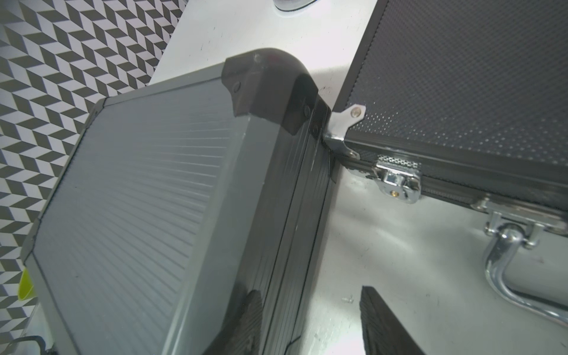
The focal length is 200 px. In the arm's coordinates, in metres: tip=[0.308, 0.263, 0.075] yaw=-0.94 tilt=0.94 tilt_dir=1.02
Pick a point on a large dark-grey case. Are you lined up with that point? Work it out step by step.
Large dark-grey case: at (182, 217)
Going straight down, the gripper lands at: (336, 287)
Gap right in the image ≈ -0.052 m
Gap up in the image ≈ 0.034 m
Image right, in the arm's axes = (cos(yaw), sin(yaw)) = (cos(-0.94), sin(-0.94)) = (0.590, -0.808)
Image up, in the arm's axes = (-sin(yaw), cos(yaw)) = (0.808, 0.590)
Move = gap right × image right + gap up × image up = -0.052 × (0.590, -0.808) + 0.034 × (0.808, 0.590) = (-0.003, 0.062) m
New position = tip + move = (0.308, 0.263) + (-0.003, 0.062) = (0.305, 0.325) m
Distance to move = √((-0.003)² + 0.062²) = 0.062 m
Lined up (within 0.02 m)? 0.062 ≥ 0.02, so no
